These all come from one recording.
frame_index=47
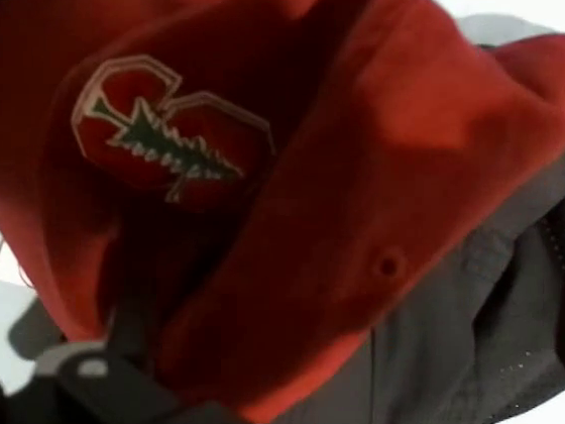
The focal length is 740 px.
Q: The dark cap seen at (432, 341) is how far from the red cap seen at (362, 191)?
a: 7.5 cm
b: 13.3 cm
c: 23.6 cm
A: b
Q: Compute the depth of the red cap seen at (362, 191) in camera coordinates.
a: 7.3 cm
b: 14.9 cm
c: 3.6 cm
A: b
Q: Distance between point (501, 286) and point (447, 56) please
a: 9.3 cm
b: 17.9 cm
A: b
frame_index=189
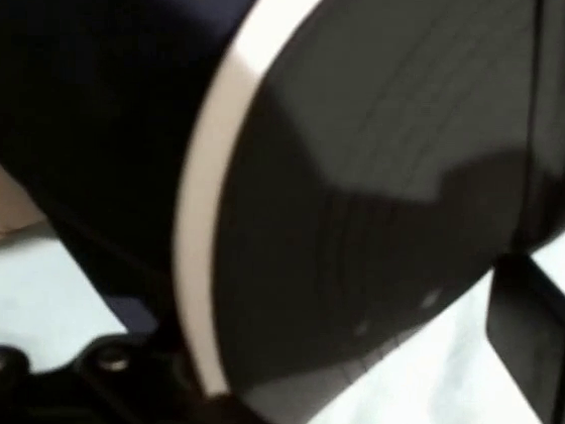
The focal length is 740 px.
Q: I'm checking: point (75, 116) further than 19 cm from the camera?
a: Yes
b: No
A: b
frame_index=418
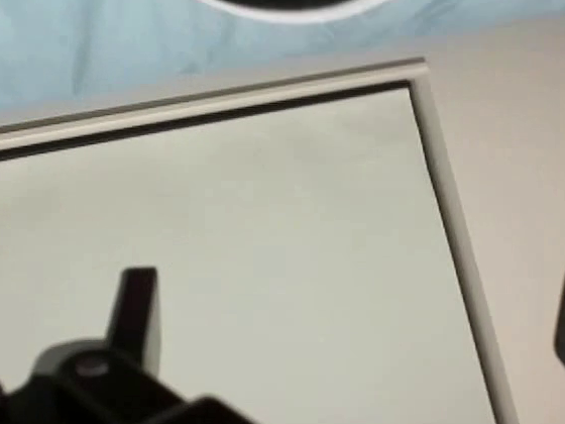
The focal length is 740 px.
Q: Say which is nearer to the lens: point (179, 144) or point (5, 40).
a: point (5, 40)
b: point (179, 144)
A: a
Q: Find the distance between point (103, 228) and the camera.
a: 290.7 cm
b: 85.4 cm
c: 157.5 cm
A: c
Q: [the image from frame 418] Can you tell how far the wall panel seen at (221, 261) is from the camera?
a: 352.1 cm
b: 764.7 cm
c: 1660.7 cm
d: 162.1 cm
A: d
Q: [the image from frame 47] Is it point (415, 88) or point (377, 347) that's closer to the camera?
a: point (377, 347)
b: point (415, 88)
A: b
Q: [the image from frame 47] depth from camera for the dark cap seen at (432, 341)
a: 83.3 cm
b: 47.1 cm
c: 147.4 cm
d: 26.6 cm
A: d
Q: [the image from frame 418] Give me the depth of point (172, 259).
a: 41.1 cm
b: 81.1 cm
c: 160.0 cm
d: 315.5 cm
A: c
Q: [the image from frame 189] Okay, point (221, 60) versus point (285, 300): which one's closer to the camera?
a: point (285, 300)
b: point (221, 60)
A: b
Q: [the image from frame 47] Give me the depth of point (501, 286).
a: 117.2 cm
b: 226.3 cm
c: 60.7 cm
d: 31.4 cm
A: d
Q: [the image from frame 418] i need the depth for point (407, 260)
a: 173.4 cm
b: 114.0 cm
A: a
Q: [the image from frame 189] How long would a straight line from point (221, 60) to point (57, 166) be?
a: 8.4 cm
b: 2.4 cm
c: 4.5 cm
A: c
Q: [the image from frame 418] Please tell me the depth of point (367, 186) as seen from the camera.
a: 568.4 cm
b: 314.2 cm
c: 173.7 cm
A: c
